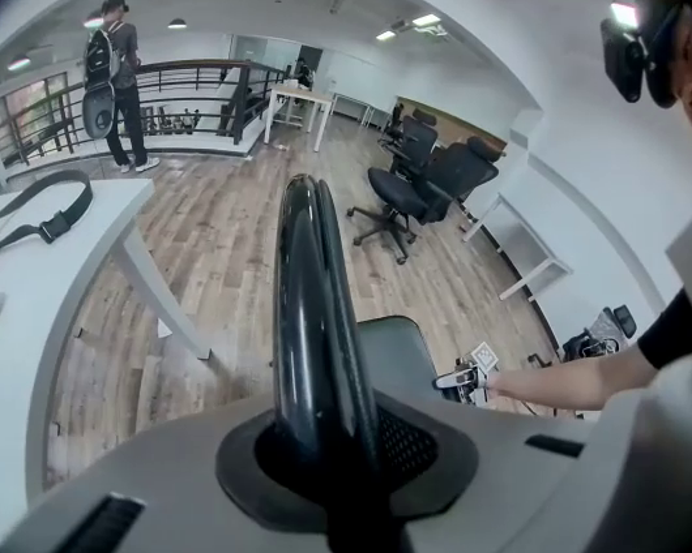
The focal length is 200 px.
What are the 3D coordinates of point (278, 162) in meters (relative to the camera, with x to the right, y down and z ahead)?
(-0.748, -1.302, 2.005)

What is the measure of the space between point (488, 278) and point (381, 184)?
1.721m

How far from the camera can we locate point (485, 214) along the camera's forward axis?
2.067m

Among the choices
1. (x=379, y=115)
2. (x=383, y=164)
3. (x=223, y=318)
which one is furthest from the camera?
(x=379, y=115)

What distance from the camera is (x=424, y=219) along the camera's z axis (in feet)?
4.241

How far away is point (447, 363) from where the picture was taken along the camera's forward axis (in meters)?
1.114

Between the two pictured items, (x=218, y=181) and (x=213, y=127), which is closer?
(x=218, y=181)

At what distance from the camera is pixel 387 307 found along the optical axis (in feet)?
4.050

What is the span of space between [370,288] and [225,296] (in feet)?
2.824

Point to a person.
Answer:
[116,77]

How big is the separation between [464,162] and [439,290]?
103.6cm

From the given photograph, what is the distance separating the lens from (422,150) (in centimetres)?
201.7

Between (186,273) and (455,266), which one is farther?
(455,266)

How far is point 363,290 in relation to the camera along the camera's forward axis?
1257mm

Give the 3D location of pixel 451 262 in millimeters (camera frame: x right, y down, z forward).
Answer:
(1068, -148, 1881)

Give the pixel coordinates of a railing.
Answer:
(188, 91)

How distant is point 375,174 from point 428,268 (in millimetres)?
907

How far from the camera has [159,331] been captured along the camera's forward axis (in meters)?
0.674

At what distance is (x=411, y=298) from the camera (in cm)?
136.5
